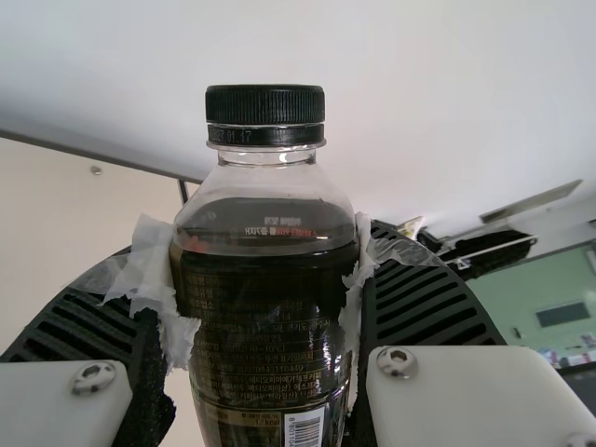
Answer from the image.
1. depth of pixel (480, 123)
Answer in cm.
Roughly 73.0 cm
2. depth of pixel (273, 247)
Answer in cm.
Roughly 9.3 cm
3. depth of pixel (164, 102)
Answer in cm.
Roughly 51.9 cm
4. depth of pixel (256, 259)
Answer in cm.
Roughly 9.2 cm
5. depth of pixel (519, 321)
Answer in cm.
Roughly 342.0 cm
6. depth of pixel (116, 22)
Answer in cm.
Roughly 39.1 cm
